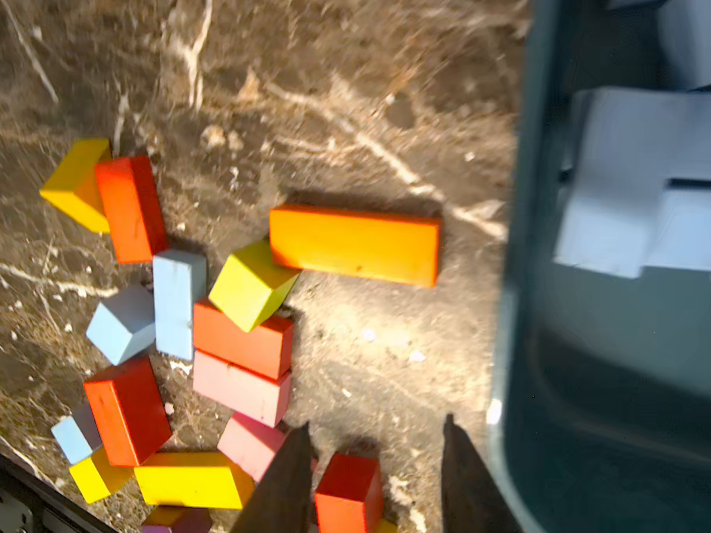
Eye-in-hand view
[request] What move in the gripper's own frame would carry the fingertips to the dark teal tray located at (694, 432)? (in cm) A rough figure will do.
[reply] right 14 / down 7 / forward 6
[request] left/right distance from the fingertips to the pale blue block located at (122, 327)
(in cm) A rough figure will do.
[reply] left 15
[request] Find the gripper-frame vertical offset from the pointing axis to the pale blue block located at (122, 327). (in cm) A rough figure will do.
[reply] down 7
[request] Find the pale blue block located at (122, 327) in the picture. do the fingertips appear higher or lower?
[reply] Lower
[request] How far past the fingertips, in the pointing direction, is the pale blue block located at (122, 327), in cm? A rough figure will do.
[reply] 12
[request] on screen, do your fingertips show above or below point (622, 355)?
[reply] Below
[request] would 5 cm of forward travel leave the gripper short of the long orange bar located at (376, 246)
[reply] Yes
